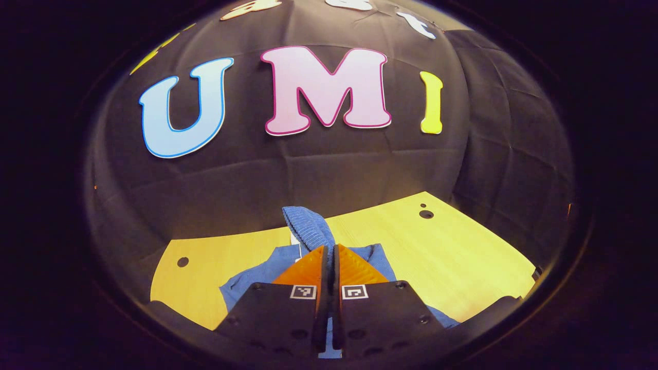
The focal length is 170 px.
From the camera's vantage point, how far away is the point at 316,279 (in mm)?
85

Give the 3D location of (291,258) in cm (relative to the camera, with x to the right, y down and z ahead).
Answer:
(-9.1, 19.6, 36.5)

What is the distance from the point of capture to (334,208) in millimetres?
559

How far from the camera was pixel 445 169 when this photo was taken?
2.032 ft

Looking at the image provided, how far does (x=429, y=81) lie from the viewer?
393 mm

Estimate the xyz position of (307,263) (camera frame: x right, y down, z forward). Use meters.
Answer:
(-0.015, 0.062, 0.107)

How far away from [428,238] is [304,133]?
0.48 m

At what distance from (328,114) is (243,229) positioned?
0.51 meters

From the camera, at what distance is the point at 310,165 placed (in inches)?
18.51

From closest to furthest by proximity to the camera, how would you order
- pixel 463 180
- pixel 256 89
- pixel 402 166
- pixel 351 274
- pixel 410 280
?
1. pixel 351 274
2. pixel 410 280
3. pixel 256 89
4. pixel 402 166
5. pixel 463 180

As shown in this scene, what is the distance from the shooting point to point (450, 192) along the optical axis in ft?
2.42

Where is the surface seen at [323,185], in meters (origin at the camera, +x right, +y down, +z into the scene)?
(-0.016, -0.009, 0.510)

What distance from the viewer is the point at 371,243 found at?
0.41 meters

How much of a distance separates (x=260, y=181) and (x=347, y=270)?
0.42 m

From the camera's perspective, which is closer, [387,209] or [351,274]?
[351,274]

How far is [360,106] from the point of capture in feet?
1.34

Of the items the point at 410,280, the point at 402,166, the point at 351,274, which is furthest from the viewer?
the point at 402,166

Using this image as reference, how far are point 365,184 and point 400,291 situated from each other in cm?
49.2

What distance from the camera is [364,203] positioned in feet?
1.90

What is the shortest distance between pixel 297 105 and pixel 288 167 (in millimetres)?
200

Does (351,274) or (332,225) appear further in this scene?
(332,225)

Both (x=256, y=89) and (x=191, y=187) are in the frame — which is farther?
(x=191, y=187)

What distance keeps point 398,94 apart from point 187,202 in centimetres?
80.3
